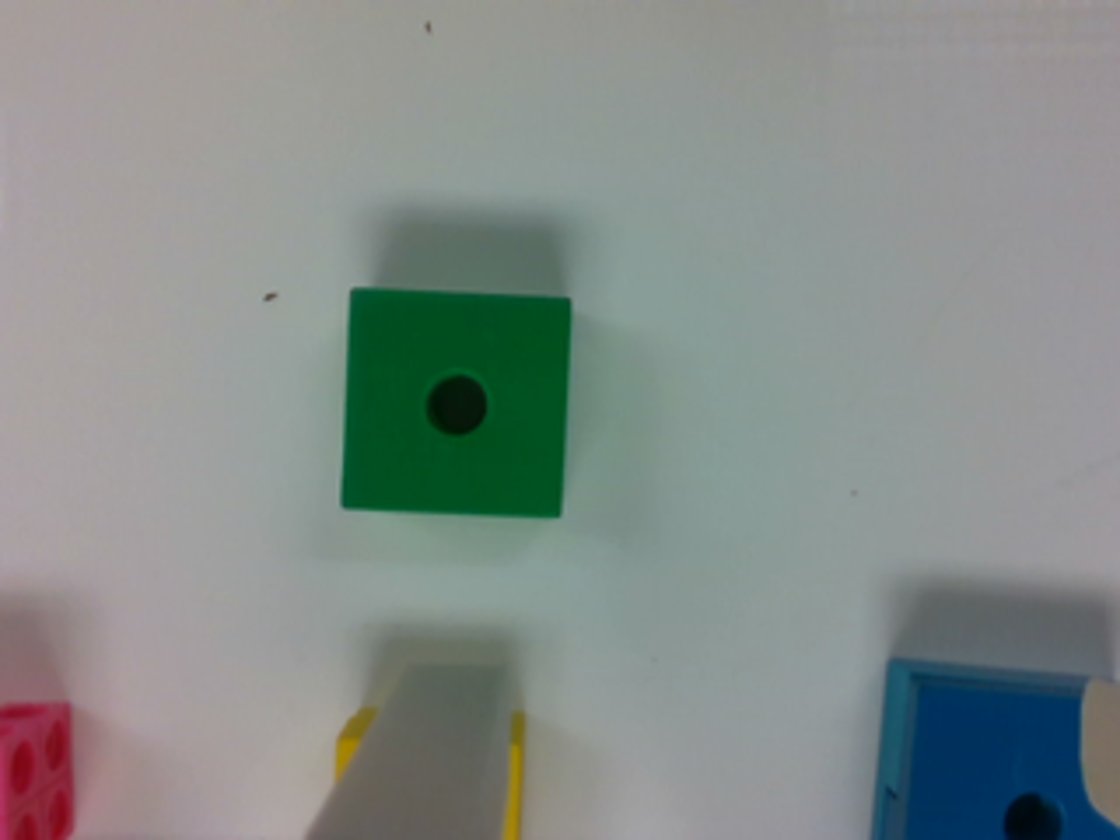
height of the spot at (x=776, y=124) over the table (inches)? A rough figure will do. 0 in
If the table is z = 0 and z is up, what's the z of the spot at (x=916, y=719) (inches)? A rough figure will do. 1 in
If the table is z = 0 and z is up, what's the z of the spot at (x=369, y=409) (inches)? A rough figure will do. 1 in
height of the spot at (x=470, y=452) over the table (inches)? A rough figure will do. 1 in
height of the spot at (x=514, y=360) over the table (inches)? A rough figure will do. 1 in
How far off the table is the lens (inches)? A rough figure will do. 12 in
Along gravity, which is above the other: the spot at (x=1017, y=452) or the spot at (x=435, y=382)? The spot at (x=435, y=382)
